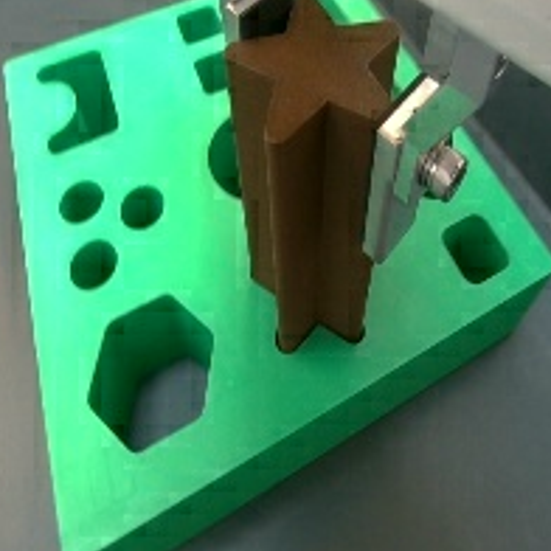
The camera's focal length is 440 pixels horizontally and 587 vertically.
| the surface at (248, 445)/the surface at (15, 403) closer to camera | The surface at (248, 445) |
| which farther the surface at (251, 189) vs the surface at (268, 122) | The surface at (251, 189) |
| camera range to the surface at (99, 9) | 0.370 m |
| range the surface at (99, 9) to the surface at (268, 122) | 0.327 m |
